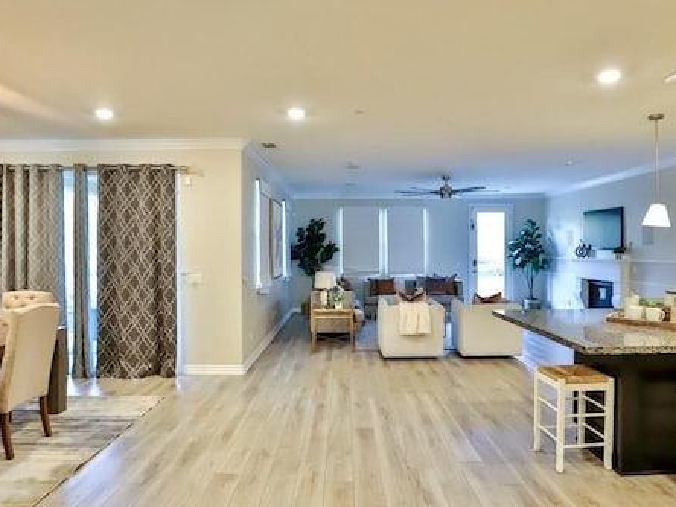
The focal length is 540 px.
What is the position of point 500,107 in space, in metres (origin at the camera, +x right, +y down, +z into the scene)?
(1.35, -1.22, 4.50)

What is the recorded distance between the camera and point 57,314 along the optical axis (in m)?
4.04

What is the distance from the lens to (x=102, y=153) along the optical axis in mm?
5950

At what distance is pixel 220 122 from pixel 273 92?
118cm

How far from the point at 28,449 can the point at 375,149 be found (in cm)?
450

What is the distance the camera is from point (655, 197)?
25.1ft

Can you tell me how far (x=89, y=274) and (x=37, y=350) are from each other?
217 cm

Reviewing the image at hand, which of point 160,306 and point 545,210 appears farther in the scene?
point 545,210

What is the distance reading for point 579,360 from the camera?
3837mm

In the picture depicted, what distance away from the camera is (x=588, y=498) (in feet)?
9.59

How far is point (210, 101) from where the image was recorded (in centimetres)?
436

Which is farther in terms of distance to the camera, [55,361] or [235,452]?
[55,361]

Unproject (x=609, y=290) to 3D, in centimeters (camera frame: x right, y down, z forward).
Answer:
(457, 61, 902)

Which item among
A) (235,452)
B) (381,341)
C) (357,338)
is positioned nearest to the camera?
(235,452)

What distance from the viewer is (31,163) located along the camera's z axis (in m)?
5.94

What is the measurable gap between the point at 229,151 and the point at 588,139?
12.8 feet

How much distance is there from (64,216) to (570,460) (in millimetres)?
5332

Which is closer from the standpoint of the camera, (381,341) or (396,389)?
(396,389)

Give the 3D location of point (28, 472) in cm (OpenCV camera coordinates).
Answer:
(-191, 135, 335)

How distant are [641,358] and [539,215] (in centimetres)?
929

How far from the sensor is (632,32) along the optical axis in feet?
9.76

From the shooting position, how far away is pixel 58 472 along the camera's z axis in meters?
3.35

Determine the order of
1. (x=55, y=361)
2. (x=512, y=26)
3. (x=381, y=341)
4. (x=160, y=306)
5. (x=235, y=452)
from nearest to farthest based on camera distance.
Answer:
(x=512, y=26)
(x=235, y=452)
(x=55, y=361)
(x=160, y=306)
(x=381, y=341)
